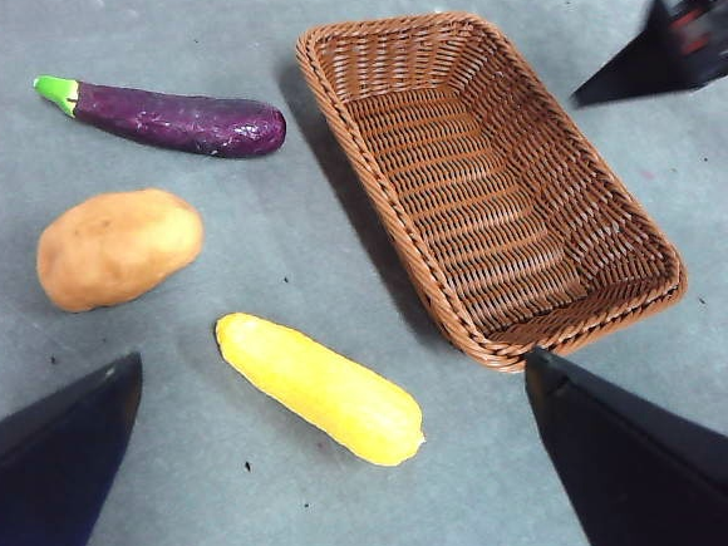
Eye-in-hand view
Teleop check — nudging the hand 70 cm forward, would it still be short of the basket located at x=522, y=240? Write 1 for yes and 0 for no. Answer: 0
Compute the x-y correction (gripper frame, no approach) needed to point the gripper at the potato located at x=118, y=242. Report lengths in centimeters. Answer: 11.9 cm to the left; 3.3 cm down
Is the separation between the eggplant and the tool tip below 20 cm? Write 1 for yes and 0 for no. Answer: 0
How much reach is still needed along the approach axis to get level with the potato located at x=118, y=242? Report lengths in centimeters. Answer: 18.1 cm
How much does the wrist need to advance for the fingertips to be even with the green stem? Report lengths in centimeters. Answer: 29.5 cm
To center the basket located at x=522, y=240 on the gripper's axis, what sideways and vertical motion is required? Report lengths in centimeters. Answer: 14.6 cm to the right; 7.5 cm down
